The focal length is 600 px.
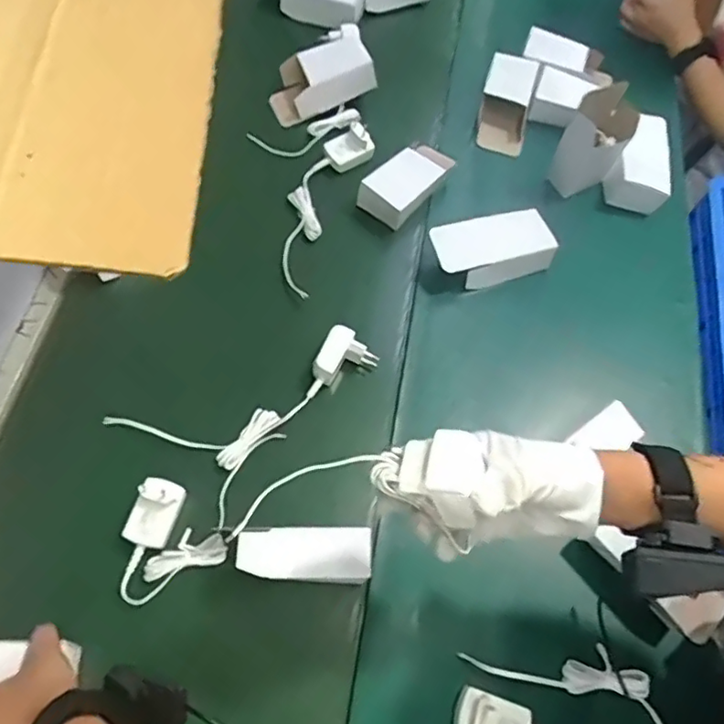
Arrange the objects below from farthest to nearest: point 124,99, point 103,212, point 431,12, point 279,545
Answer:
1. point 431,12
2. point 279,545
3. point 124,99
4. point 103,212

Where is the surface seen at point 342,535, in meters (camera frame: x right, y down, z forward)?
(-0.018, 0.155, 0.538)

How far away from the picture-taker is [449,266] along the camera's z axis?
709mm

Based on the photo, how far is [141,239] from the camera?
0.654 feet

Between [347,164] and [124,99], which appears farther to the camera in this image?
[347,164]

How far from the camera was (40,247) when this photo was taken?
19.0 centimetres

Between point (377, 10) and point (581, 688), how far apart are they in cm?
95.1

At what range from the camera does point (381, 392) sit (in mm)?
709

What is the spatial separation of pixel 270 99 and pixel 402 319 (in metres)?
0.396

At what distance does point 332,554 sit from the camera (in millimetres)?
528

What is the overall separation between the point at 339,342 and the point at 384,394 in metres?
0.099

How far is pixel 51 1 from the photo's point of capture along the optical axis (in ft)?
0.767

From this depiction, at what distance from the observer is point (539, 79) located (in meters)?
0.869

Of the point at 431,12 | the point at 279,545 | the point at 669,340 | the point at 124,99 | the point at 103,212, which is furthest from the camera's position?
the point at 431,12

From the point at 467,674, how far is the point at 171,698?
0.862 feet

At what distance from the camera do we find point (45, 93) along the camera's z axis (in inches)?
8.42

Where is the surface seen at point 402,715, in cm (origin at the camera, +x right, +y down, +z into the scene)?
(3.6, 31.2, 53.0)

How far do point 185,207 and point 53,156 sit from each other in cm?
4.7

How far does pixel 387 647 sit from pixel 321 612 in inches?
2.69

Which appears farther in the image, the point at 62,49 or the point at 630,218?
the point at 630,218

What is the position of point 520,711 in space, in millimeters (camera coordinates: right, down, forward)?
(135, 299, 513)

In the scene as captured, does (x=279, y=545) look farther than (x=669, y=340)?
No

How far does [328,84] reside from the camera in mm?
808
